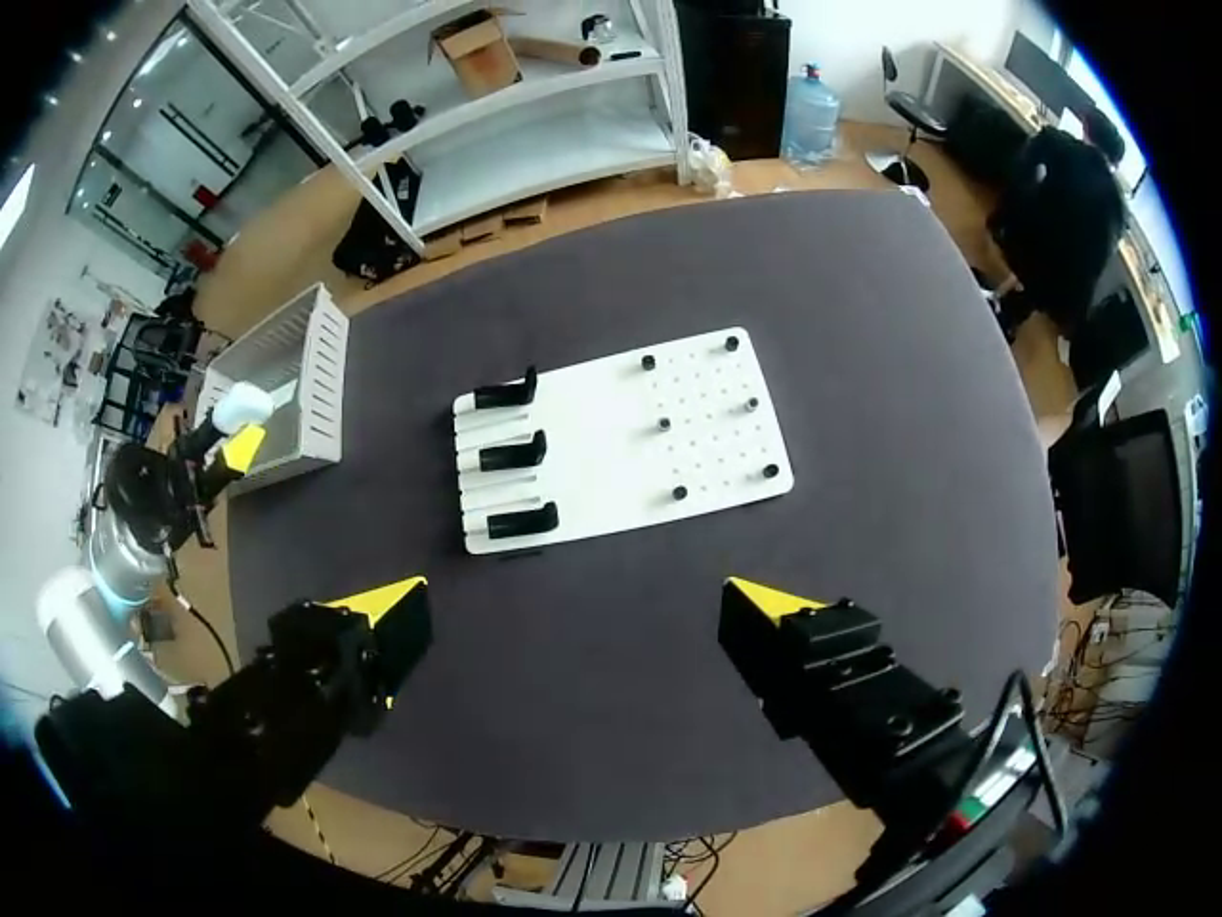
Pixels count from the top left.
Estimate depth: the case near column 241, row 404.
Approximately 0.216 m.

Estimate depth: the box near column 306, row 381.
Approximately 0.374 m.

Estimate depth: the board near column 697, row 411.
Approximately 0.343 m.

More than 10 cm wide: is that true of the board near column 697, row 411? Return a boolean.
true

